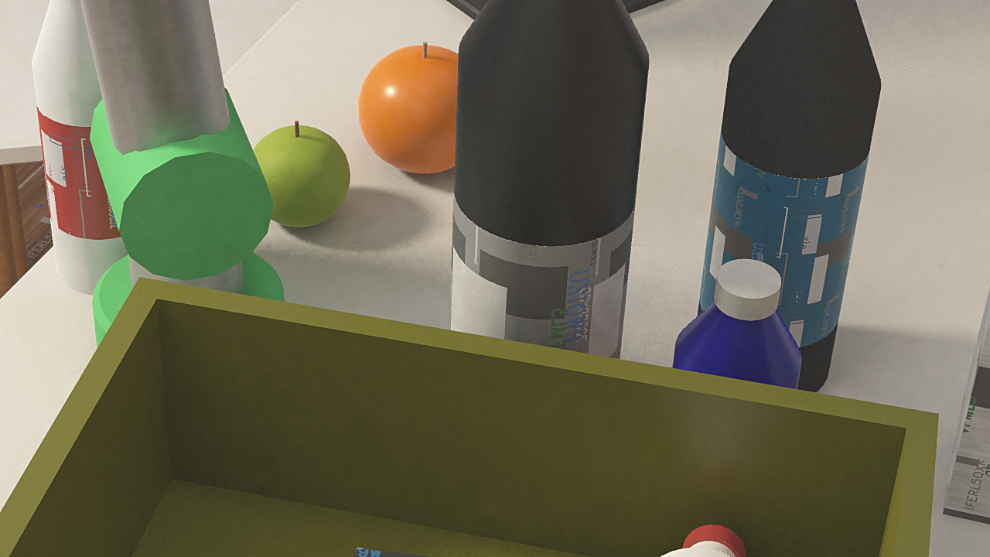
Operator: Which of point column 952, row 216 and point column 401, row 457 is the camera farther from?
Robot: point column 952, row 216
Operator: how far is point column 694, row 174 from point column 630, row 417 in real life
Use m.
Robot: ~0.36 m
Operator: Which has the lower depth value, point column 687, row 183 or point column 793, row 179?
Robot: point column 793, row 179
